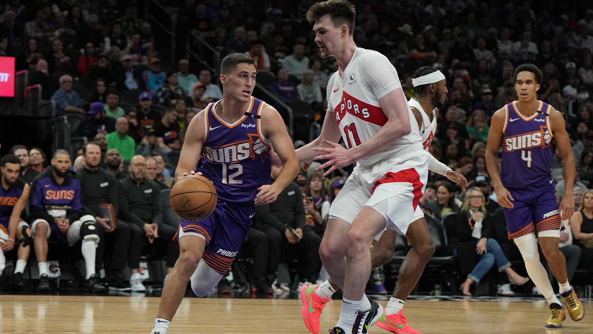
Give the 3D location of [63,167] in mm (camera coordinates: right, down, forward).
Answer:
(-2830, 12, 9531)

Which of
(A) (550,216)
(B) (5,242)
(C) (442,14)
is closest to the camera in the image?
(A) (550,216)

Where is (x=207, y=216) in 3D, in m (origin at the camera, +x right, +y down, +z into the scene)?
(-0.55, 0.31, 4.86)

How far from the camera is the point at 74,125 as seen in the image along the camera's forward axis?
12383 millimetres

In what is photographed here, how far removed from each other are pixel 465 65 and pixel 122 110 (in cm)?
862

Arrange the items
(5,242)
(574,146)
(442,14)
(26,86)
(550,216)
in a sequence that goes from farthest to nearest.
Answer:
(442,14) > (574,146) > (26,86) > (5,242) > (550,216)

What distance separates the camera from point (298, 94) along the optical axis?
15.3m

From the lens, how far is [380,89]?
4.73m

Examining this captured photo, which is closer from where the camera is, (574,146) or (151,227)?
(151,227)

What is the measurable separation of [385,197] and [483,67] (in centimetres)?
1383

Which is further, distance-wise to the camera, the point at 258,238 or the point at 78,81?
the point at 78,81

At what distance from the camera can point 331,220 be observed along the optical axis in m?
4.93

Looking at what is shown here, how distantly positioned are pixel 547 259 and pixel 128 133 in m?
7.51

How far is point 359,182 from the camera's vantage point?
502 cm

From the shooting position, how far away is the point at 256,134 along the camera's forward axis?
5109 mm

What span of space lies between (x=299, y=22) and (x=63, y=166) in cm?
926

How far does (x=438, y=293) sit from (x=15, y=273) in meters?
5.44

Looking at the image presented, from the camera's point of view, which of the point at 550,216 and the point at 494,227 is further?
the point at 494,227

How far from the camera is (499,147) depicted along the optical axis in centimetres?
682

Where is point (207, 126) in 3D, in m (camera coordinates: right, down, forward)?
(-0.57, -0.26, 5.06)

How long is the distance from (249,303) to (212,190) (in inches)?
149

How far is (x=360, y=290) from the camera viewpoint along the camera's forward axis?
4.65 m

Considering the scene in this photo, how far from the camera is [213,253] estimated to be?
200 inches
